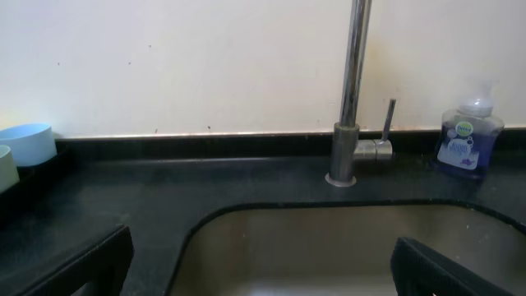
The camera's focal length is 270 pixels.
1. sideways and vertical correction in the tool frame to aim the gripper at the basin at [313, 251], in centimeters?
It's 6.2 cm right and 19.7 cm down.
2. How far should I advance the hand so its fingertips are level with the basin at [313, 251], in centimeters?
17.1 cm along the approach axis.
